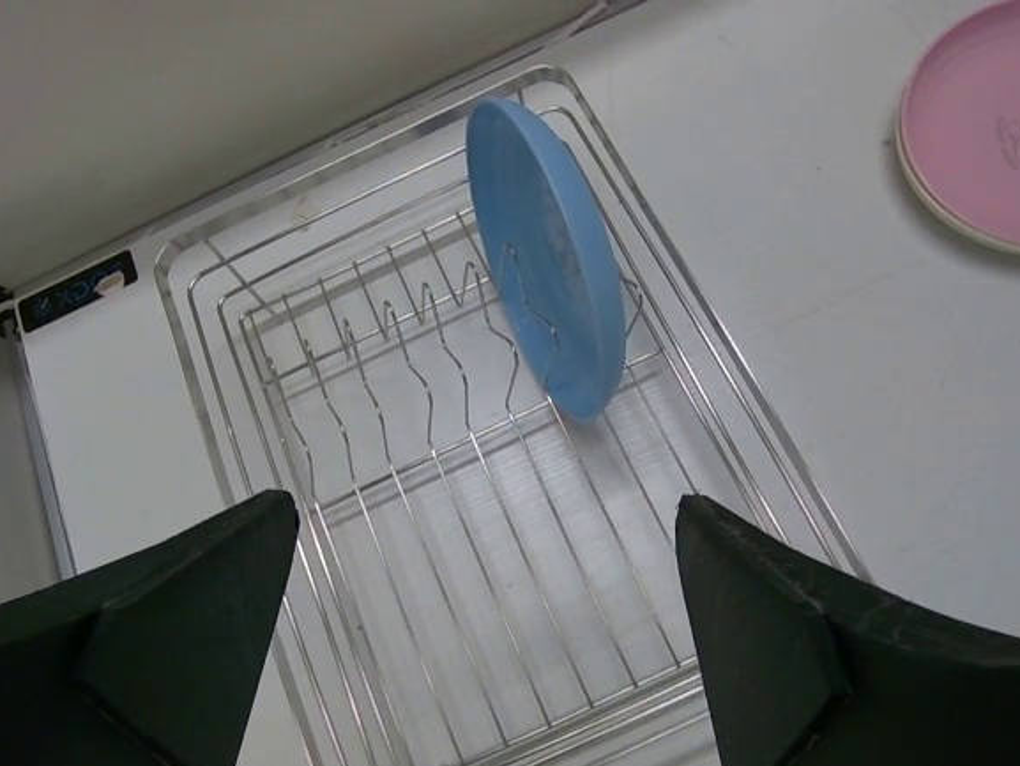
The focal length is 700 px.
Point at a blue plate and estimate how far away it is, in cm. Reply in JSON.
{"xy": [548, 255], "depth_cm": 44.5}
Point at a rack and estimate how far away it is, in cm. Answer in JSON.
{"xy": [487, 646], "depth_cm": 47.1}
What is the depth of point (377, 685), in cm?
47.4
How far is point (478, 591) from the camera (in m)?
0.481
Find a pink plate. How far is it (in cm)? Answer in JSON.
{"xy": [992, 107], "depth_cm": 51.9}
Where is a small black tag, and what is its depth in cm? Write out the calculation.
Pixel: (108, 275)
Edges: (22, 318), (133, 264)
Span in pixels = √((133 − 22)² + (318 − 264)²) = 123 px
Actual span ≈ 10.9 cm
Distance = focal length × actual span / span in pixels = 700 × 10.9 / 123 = 62.0 cm
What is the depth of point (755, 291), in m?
0.512
